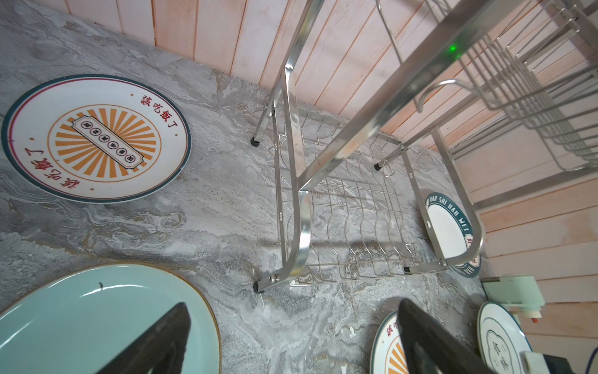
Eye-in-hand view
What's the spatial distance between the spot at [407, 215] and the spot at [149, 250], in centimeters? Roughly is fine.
51 centimeters

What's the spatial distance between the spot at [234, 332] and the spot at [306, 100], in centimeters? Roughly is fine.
47 centimeters

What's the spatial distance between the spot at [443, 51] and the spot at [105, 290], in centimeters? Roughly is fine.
32 centimeters

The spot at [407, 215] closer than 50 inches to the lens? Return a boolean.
true

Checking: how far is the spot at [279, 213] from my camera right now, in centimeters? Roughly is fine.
26 centimeters

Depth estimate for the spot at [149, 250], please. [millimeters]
251 millimeters

